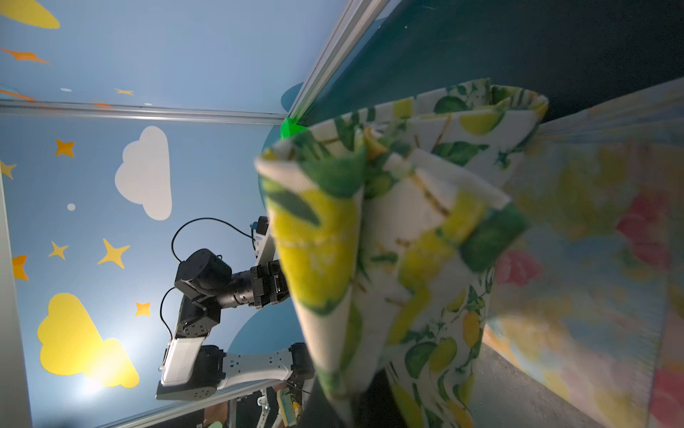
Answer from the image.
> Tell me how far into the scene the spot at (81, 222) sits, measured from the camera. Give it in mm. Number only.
764
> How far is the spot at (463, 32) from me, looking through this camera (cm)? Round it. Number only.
25
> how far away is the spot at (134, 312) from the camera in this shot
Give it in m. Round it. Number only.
0.84
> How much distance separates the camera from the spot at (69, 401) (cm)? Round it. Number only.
78
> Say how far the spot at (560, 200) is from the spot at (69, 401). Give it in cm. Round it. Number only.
134
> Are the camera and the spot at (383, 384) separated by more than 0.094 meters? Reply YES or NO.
NO.
